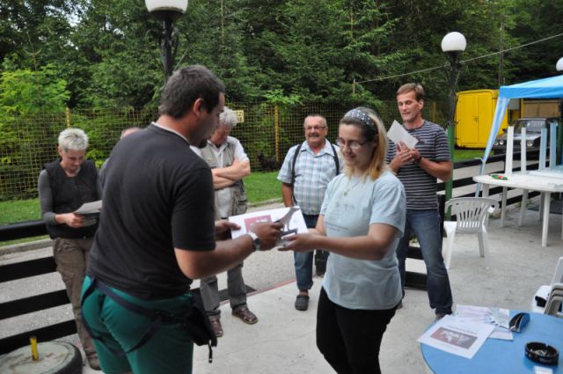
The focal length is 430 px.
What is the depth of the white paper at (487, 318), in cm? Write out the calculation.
Endpoints: (453, 313), (508, 322)
Real size ≈ 33.7 cm
Size in the image = √((508 − 453)² + (322 − 313)²) = 56 px
Distance from the camera = focal length × real size ÷ size in the image = 430 × 33.7 ÷ 56 = 258.8 cm
